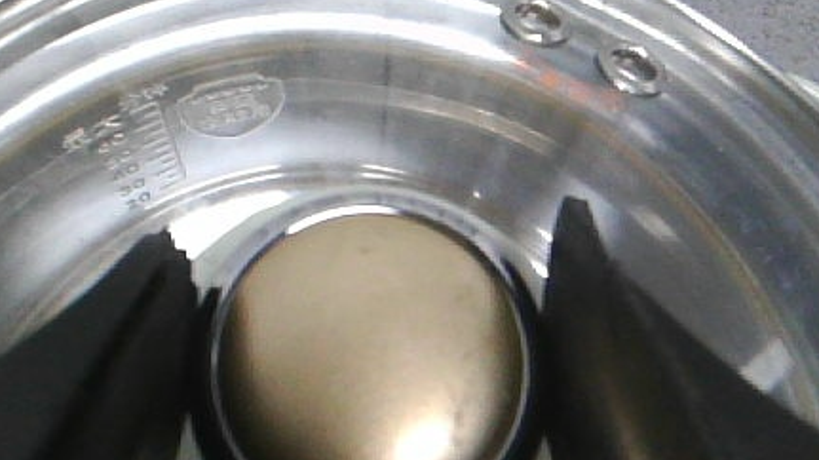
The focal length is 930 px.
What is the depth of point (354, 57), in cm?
16.2
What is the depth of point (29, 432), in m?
0.073
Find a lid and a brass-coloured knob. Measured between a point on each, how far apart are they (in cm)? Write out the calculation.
Lid: pixel (352, 35), depth ≈ 16.2 cm
Brass-coloured knob: pixel (371, 371), depth ≈ 10.5 cm
Offset in the image plane ≈ 4.2 cm
Depth offset = 16.2 − 10.5 = 5.7 cm
Total distance = √(offset in the image plane² + depth offset²) = √(4.2² + 5.7²) = 7.1 cm
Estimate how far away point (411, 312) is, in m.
0.108
